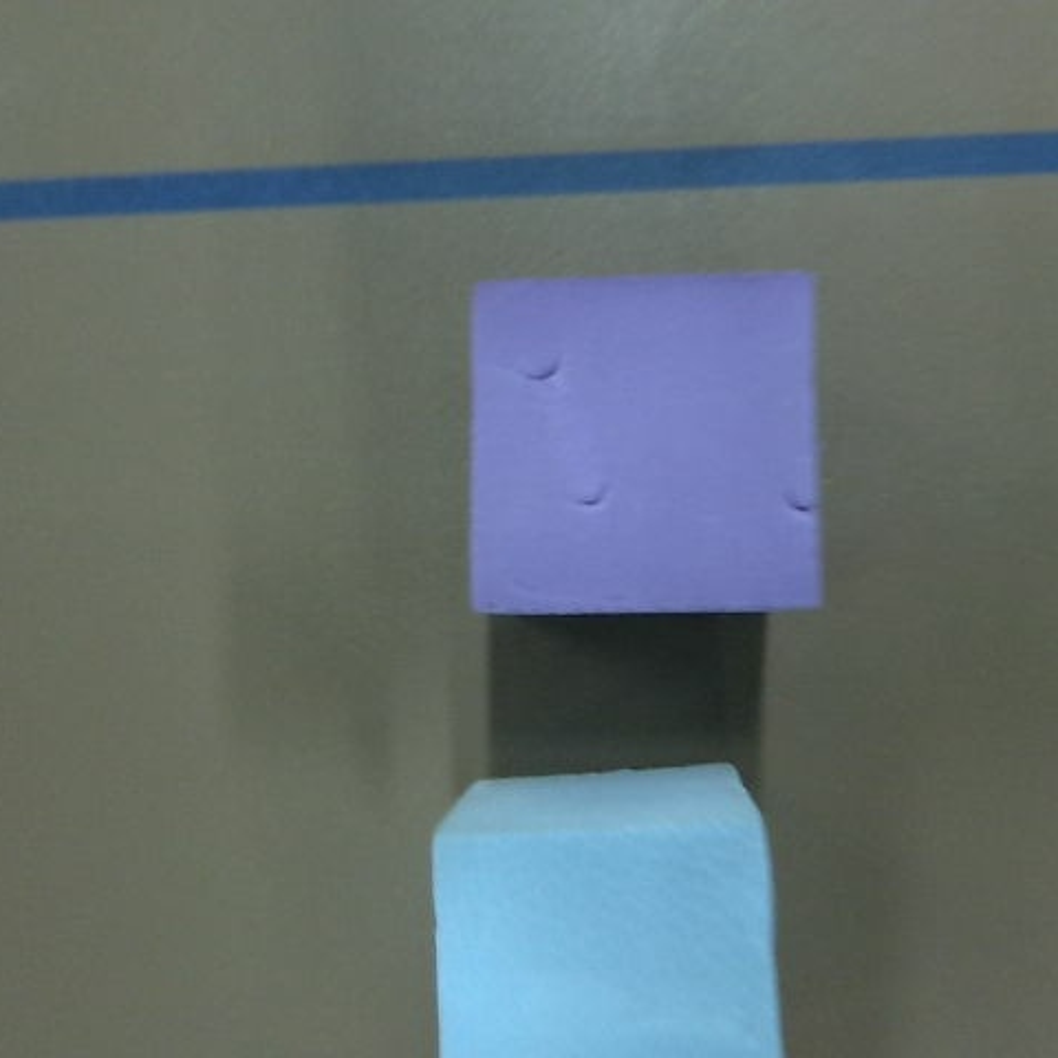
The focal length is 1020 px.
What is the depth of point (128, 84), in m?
0.256
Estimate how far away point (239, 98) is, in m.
0.254
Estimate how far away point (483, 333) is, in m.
0.183
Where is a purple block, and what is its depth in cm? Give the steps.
Location: (644, 457)
Edge pixels: (473, 448), (815, 440)
Size in pixels = √((815 − 473)² + (448 − 440)²) = 342 px
Actual size ≈ 6.0 cm
Depth = focal length × actual size / size in pixels = 1020 × 6.0 / 342 = 17.9 cm
